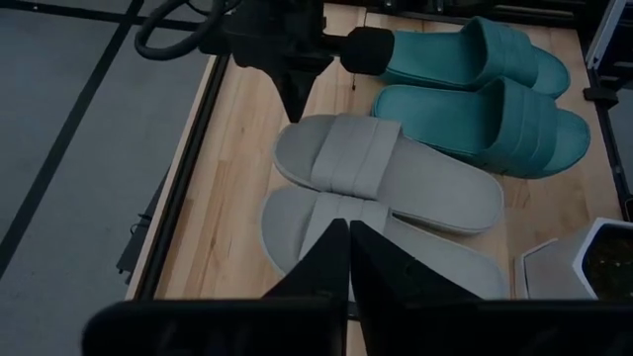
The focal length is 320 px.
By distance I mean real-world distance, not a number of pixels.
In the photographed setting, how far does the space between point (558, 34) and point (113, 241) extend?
163.3 centimetres

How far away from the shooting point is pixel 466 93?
1.320ft

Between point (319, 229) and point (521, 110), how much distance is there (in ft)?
0.864

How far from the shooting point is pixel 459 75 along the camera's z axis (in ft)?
1.355

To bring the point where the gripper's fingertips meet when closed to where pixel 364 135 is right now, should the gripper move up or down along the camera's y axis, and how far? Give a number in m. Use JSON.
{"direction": "up", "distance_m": 0.067}

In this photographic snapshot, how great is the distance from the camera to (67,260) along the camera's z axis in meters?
1.305

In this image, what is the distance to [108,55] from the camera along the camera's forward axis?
175.0 centimetres

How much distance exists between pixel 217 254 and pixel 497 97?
1.440ft

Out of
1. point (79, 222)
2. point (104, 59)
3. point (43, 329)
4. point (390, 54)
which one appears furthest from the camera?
point (104, 59)

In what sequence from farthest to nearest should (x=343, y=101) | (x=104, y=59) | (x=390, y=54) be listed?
(x=104, y=59) → (x=343, y=101) → (x=390, y=54)

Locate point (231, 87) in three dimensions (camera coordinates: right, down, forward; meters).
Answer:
(-0.168, -0.181, 0.619)

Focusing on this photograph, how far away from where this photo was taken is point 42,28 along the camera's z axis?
1837mm

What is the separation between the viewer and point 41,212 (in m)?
1.387

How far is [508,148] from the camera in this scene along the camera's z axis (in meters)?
0.343

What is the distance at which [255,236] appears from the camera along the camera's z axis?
0.505 metres

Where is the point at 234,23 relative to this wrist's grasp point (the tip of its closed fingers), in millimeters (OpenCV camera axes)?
(-77, -146, 146)

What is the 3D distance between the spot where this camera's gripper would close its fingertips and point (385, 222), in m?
0.195

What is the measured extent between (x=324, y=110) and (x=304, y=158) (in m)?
0.268

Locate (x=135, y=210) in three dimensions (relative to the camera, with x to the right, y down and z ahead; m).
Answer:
(-0.796, 0.127, 1.388)

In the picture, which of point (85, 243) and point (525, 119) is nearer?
point (525, 119)

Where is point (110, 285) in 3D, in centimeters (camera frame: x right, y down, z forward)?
(-83.3, 41.7, 126.8)

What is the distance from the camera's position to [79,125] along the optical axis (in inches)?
61.74

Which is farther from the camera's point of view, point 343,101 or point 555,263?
point 343,101

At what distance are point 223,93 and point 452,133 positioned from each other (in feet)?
1.406

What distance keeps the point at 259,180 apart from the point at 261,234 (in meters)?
0.227

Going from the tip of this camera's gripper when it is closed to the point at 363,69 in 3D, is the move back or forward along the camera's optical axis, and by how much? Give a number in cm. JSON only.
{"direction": "forward", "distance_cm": 17.2}
